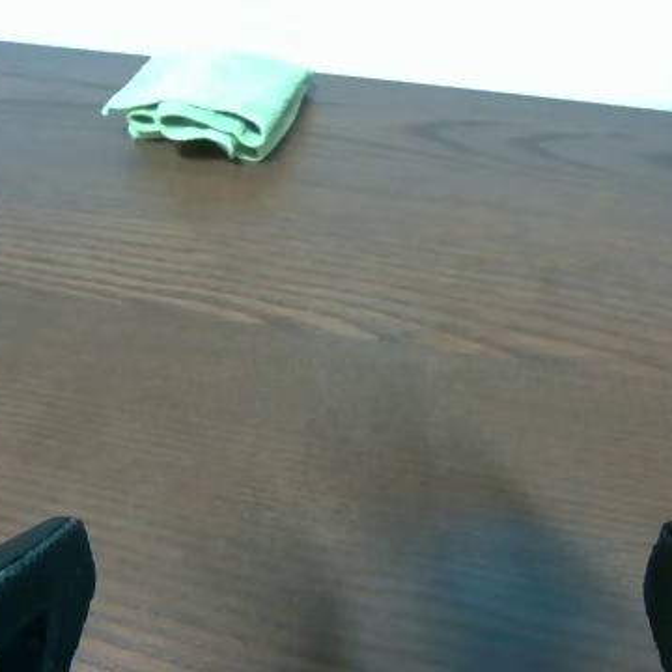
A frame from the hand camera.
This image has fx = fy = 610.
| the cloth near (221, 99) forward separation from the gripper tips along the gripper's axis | 39.7 cm. |
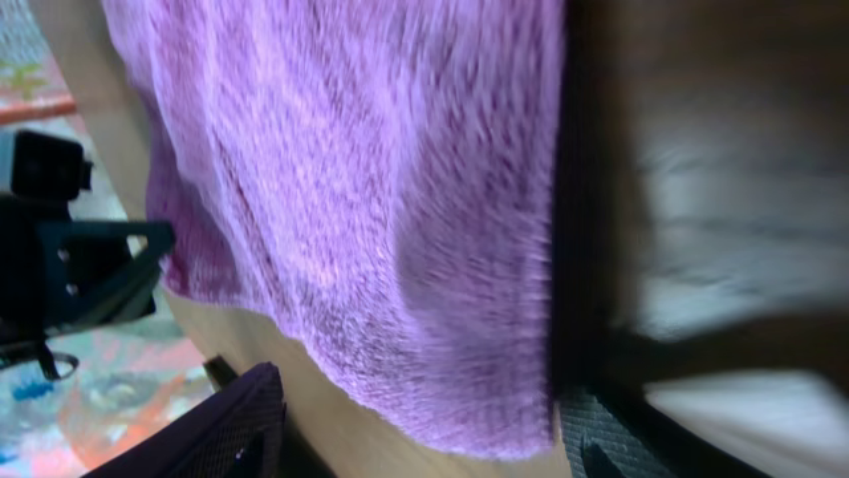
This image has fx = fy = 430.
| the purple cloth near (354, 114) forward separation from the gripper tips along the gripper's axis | 4.3 cm. |
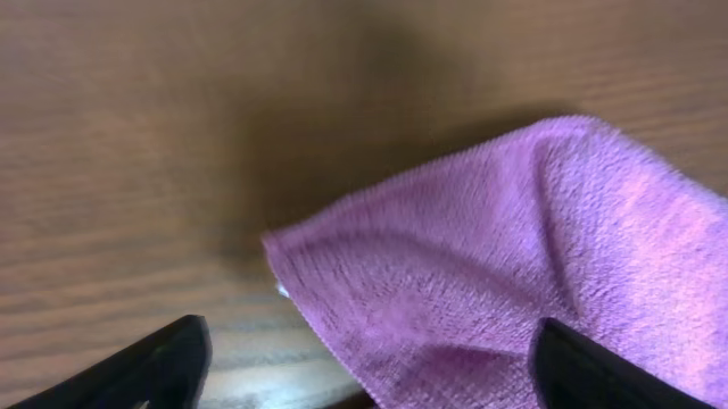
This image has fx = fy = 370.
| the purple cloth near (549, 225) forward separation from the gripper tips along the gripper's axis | 7.3 cm. |
